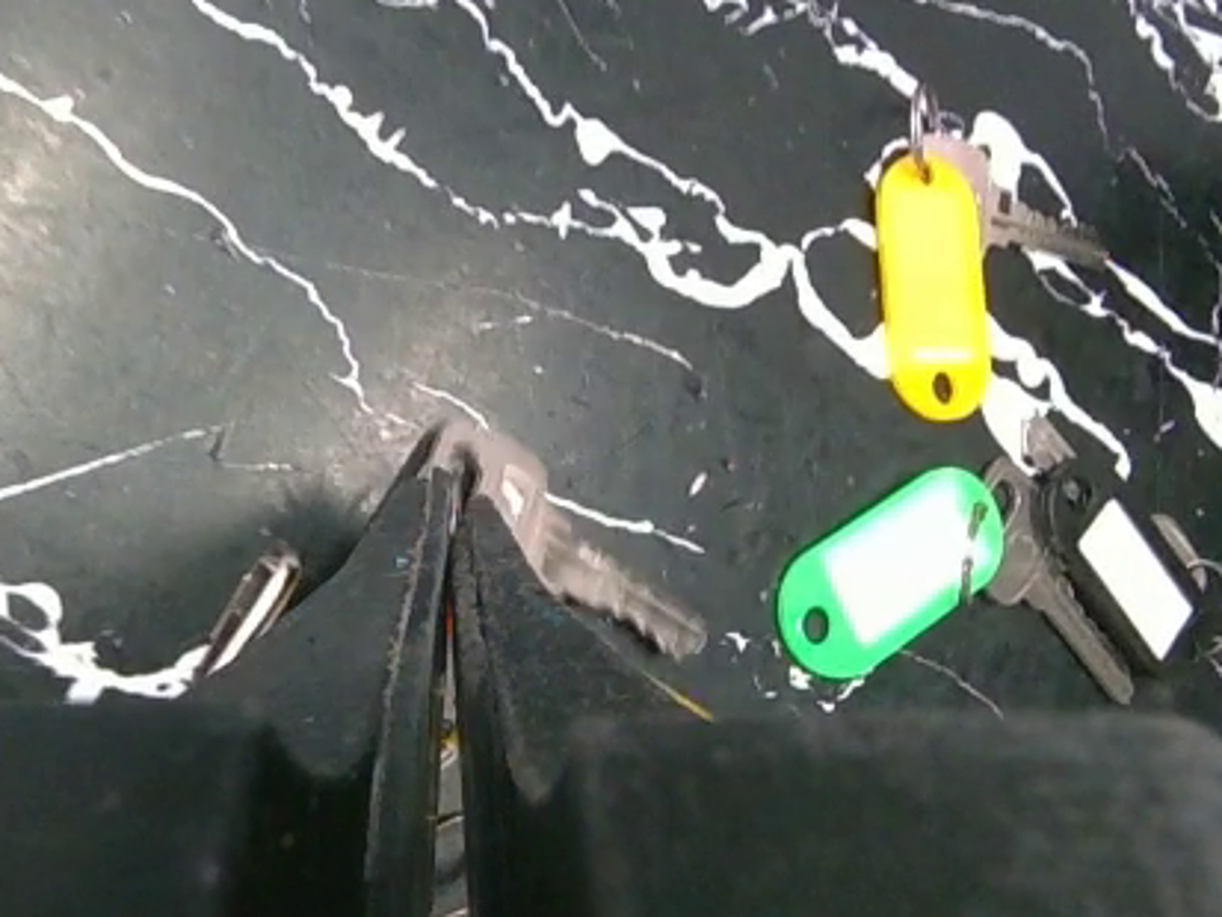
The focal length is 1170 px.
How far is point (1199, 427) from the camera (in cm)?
23.7
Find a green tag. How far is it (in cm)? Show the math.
Pixel: (886, 572)
Endpoints: (853, 522), (931, 626)
Span in pixels = sqrt((931 - 853)^2 + (626 - 522)^2) = 130 px
Physical span: about 2.2 cm
Distance = focal length * physical span / span in pixels = 1170 * 2.2 / 130 = 19.8 cm
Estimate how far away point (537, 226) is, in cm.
18.1
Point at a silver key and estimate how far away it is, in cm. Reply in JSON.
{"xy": [1031, 581], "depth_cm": 20.8}
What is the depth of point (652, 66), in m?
0.19
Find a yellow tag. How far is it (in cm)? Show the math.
Pixel: (933, 300)
Endpoints: (925, 171), (941, 419)
Span in pixels = sqrt((941 - 925)^2 + (419 - 171)^2) = 249 px
Physical span: about 4.5 cm
Distance = focal length * physical span / span in pixels = 1170 * 4.5 / 249 = 21.1 cm
